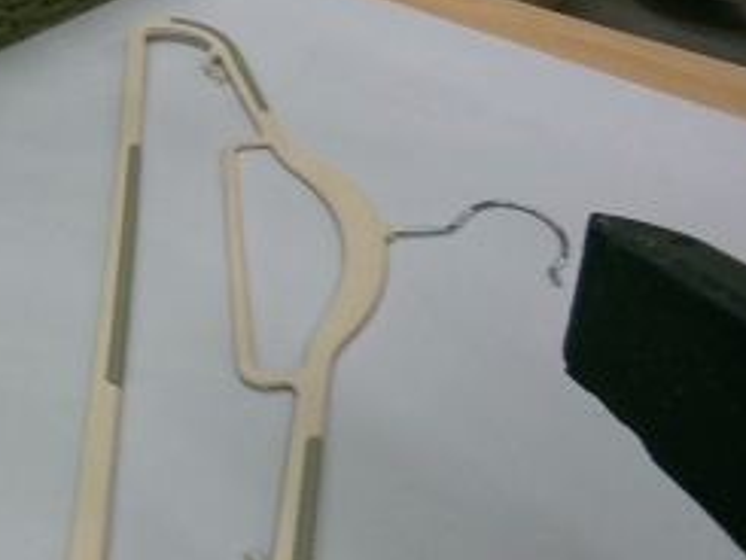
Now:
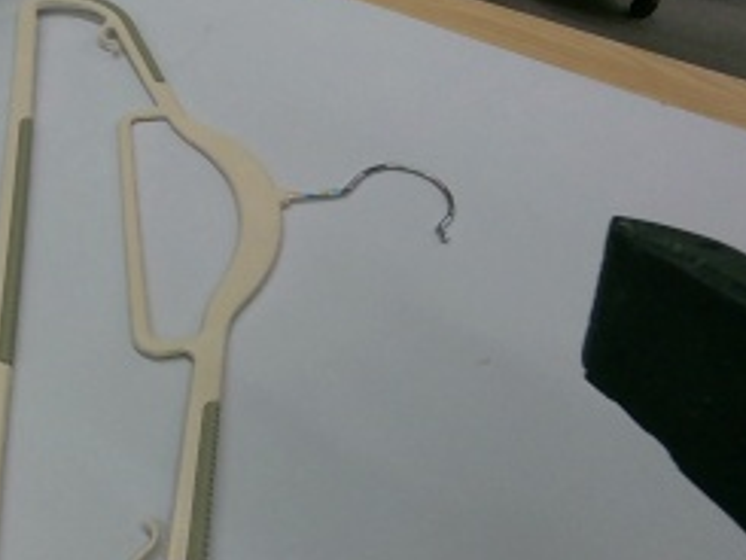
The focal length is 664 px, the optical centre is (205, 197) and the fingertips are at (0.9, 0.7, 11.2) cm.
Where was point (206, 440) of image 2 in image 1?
[308, 475]
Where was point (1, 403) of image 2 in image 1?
[111, 423]
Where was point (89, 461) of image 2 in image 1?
[194, 487]
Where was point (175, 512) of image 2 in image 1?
[277, 544]
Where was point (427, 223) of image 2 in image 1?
[539, 264]
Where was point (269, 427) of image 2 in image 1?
[372, 465]
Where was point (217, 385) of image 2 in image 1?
[320, 419]
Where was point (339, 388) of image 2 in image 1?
[444, 428]
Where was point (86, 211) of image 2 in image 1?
[192, 238]
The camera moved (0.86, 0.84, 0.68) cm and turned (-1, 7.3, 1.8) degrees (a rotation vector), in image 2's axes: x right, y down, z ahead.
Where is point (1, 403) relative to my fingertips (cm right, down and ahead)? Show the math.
Same point in image 1: (111, 423)
Lens distortion: small
Corrected for the turn = (111, 423) rotated by (1, -7.3, -1.8) degrees = (31, 420)
Disparity in x = 31 − 1 = 30 px
Pixels from centre = 31 − 205 = -174 px
Depth = (focal length × move right − pixels from centre × move ahead) ÷ disparity = (664 × 0.86 − (-174) × 0.68) ÷ 30 = (571.04 − (-118.32)) ÷ 30 = 689.36 ÷ 30 = 23.0 cm
Right of the camera = (x − centre x) × depth ÷ focal length = (1 − 205) × 23.0 ÷ 664 = -7.1 cm
Down from the camera = (y − centre y) × depth ÷ focal length = (403 − 197) × 23.0 ÷ 664 = 7.1 cm
Offset = (right, down, depth) − fingertips = (-7.1, 7.1, 23.0) − (0.9, 0.7, 11.2) = (-8.0, 6.4, 11.8) cm
Would closing now pinch that exact spot? no
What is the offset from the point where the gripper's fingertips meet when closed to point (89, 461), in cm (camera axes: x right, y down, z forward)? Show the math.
Same point in image 1: (194, 487)
Lens distortion: small
Corrected for the turn = (194, 487) rotated by (1, -7.3, -1.8) degrees = (118, 477)
Disparity in x = 118 − 89 = 29 px
Pixels from centre = 118 − 205 = -87 px
Depth = (focal length × move right − pixels from centre × move ahead) ÷ disparity = (664 × 0.86 − (-87) × 0.68) ÷ 29 = (571.04 − (-59.16)) ÷ 29 = 630.2 ÷ 29 = 21.7 cm
Right of the camera = (x − centre x) × depth ÷ focal length = (89 − 205) × 21.7 ÷ 664 = -3.8 cm
Down from the camera = (y − centre y) × depth ÷ focal length = (461 − 197) × 21.7 ÷ 664 = 8.6 cm
Offset = (right, down, depth) − fingertips = (-3.8, 8.6, 21.7) − (0.9, 0.7, 11.2) = (-4.7, 7.9, 10.5) cm
Would closing now pinch that exact spot? no
